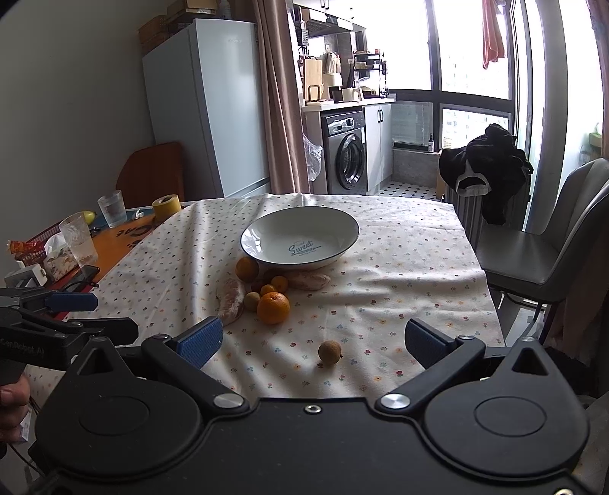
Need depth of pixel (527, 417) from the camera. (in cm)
about 4.0 cm
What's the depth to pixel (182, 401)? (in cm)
about 5.2 cm
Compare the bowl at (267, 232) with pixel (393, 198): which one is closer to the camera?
the bowl at (267, 232)
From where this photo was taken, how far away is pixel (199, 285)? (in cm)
about 43.7 cm
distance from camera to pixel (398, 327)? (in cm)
about 33.7 cm
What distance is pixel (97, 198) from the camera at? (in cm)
about 116.4 cm
